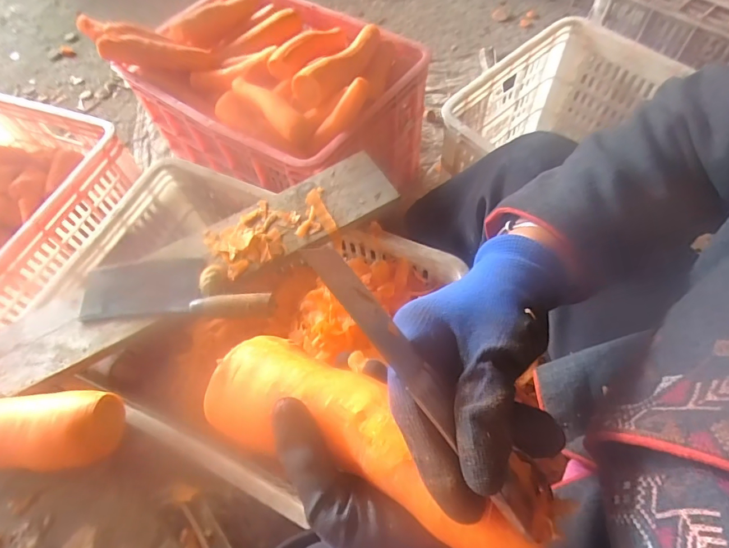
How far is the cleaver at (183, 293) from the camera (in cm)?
53.1
